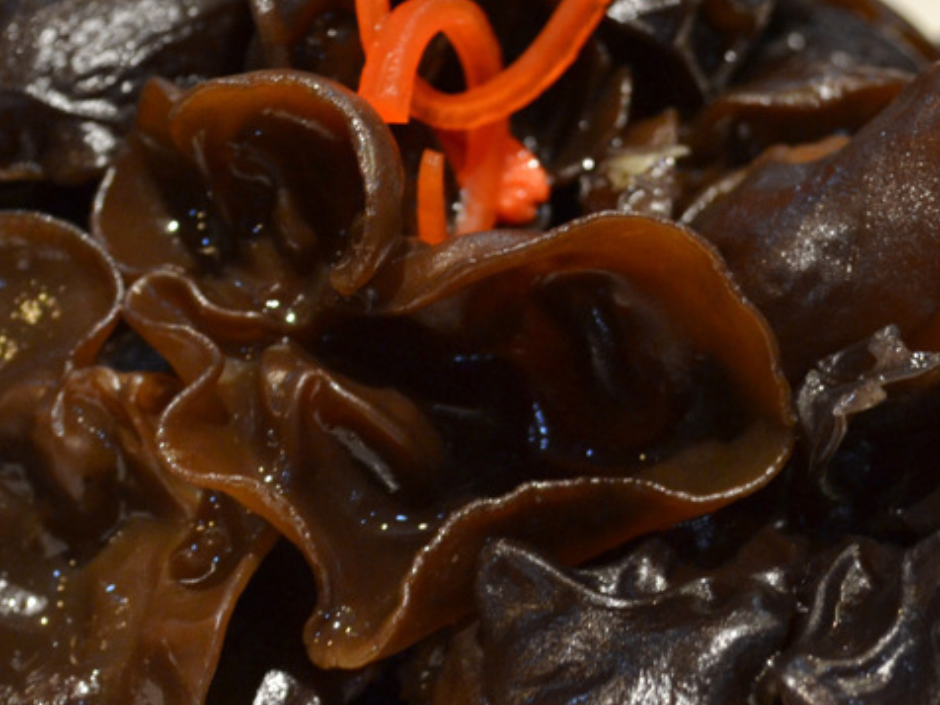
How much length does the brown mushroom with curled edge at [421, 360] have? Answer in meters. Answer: 0.063
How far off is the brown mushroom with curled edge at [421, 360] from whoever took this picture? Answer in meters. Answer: 0.221
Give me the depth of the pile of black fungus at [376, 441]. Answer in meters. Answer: 0.215
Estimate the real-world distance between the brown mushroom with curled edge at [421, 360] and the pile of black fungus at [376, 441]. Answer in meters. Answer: 0.010
